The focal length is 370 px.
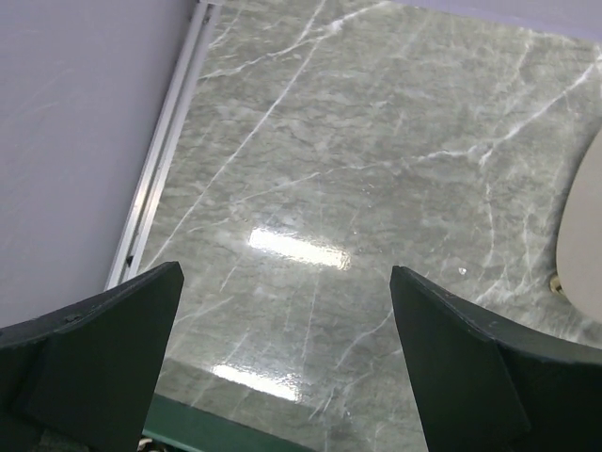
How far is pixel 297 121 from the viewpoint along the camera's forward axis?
0.396 meters

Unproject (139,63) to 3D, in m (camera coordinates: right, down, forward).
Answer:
(-0.170, -0.175, 0.387)

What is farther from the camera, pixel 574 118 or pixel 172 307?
pixel 574 118

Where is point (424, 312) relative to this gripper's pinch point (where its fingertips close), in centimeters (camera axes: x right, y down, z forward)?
(4.3, 0.8, -3.9)

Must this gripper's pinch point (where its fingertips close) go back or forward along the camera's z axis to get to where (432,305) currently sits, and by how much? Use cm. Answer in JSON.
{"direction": "back", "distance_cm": 4.5}

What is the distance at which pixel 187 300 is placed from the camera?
38.0 centimetres

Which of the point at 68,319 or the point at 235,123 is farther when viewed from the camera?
the point at 235,123

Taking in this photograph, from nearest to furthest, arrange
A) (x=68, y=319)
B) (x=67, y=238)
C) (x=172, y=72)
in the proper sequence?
(x=68, y=319) < (x=67, y=238) < (x=172, y=72)

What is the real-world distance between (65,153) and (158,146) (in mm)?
108

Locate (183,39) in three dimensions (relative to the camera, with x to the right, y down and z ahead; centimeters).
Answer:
(-14.3, -23.4, 45.1)

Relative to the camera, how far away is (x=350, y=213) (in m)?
0.381

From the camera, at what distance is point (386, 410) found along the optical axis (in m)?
0.355

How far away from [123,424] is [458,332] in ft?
0.306

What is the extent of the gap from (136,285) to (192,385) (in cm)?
29.8

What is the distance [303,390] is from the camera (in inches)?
14.25

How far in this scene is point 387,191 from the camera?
0.381m

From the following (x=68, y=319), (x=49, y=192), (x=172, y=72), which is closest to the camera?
(x=68, y=319)

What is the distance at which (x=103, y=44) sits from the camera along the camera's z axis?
334 mm

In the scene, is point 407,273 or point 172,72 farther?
point 172,72

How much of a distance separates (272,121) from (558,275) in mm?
312

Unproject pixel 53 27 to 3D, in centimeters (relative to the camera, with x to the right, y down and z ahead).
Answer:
(-19.0, -15.4, 28.1)

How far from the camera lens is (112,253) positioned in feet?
1.375

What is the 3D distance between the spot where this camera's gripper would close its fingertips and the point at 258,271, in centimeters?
23.4

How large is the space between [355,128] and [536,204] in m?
0.200

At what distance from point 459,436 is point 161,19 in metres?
0.465

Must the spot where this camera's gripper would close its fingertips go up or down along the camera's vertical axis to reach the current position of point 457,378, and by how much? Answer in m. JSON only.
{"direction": "down", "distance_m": 0.018}

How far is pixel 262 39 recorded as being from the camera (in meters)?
0.411
